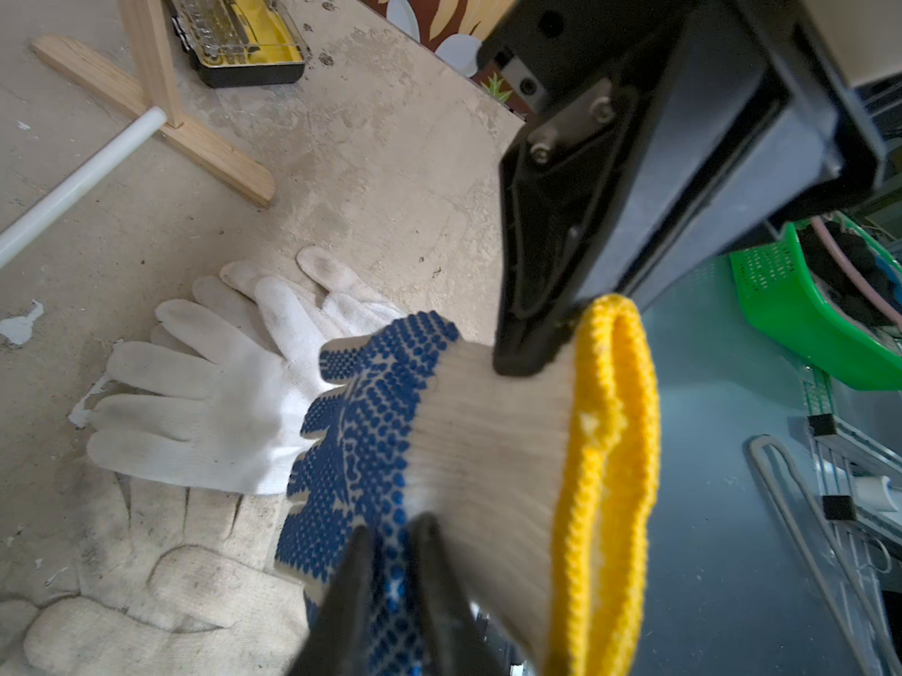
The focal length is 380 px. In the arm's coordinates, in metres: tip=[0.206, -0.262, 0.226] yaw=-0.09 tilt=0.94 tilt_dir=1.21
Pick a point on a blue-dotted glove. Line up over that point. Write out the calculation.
Blue-dotted glove: at (346, 482)
Spot straight below the gripper: (397, 546)
Error right in the picture ~ -0.012 m
Error up in the picture ~ 0.014 m
Picture right, in the arm's axes = (cos(yaw), sin(yaw)) = (cos(-0.09), sin(-0.09)) = (0.996, -0.090)
Picture up, in the arm's axes = (-sin(yaw), cos(yaw)) = (0.090, 0.996)
Move = error right * picture right + error up * picture up = -0.012 * (0.996, -0.090) + 0.014 * (0.090, 0.996) = (-0.011, 0.015) m
New position = tip + move = (0.206, -0.262) + (-0.011, 0.015) = (0.195, -0.247) m
Length of the move = sqrt((-0.011)**2 + 0.015**2) = 0.019 m
Lined up already (within 0.02 m)? 0.019 < 0.02, so yes
